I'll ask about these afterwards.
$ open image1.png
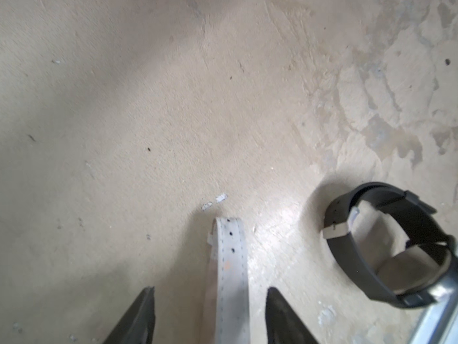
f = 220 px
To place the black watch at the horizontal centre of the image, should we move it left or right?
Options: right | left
left

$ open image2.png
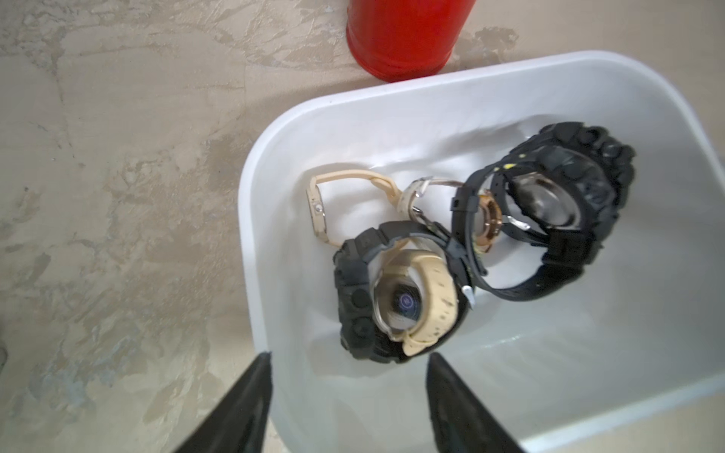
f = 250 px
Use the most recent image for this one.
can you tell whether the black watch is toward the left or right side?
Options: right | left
right

